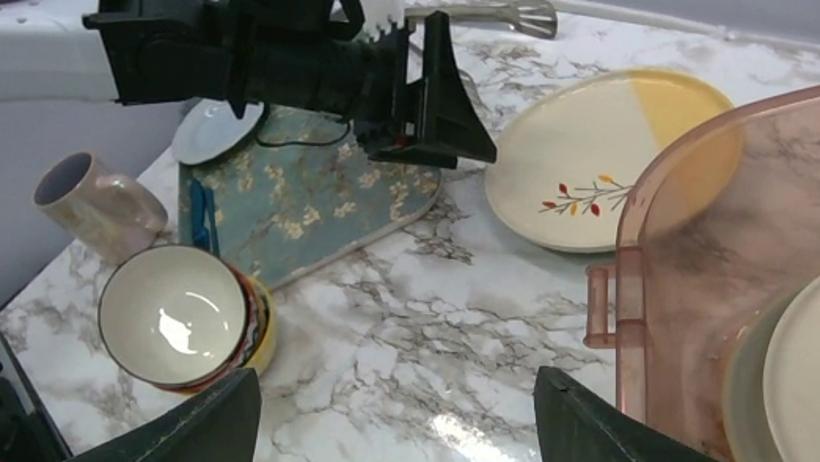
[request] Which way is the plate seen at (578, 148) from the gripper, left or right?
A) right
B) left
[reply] A)
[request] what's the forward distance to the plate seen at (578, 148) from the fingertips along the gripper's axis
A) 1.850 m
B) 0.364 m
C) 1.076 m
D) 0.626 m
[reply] B)
